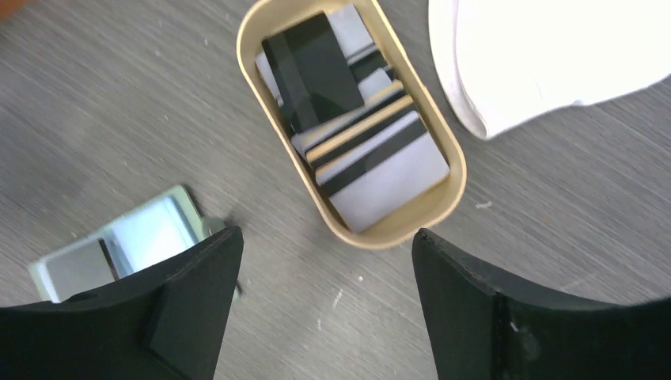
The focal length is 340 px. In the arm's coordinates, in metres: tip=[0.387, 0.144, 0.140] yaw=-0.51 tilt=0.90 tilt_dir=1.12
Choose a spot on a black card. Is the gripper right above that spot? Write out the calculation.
Black card: at (313, 75)
Spot straight below the gripper: (335, 224)
Offset right in the image ≈ -0.016 m
Offset up in the image ≈ 0.107 m
Image right, in the arm's axes = (cos(yaw), sin(yaw)) = (cos(-0.51), sin(-0.51)) = (0.873, -0.488)
Image up, in the arm's axes = (-sin(yaw), cos(yaw)) = (0.488, 0.873)
Move = offset right × image right + offset up × image up = -0.016 × (0.873, -0.488) + 0.107 × (0.488, 0.873) = (0.038, 0.101) m
New position = tip + move = (0.387, 0.144) + (0.038, 0.101) = (0.425, 0.245) m
Distance to move = √(0.038² + 0.101²) = 0.108 m
Lined up (within 0.02 m)? 0.108 ≥ 0.02, so no
